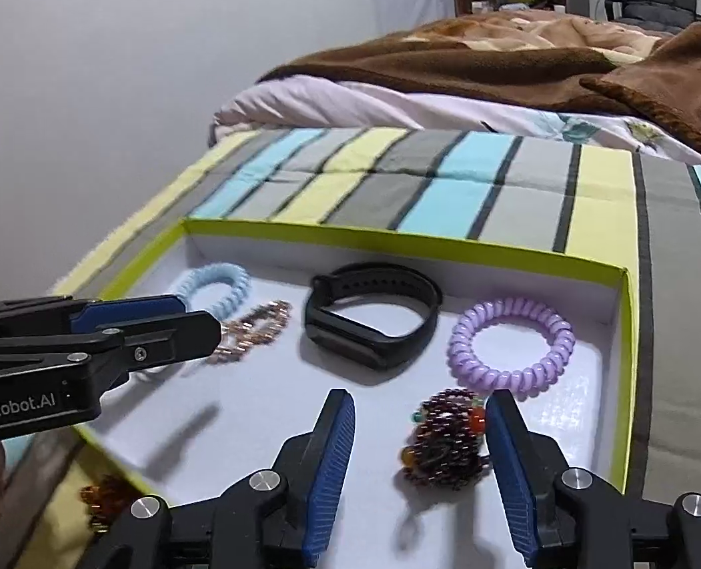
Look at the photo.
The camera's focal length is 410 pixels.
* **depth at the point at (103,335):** 12.1 cm
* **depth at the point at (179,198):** 39.6 cm
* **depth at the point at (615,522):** 5.3 cm
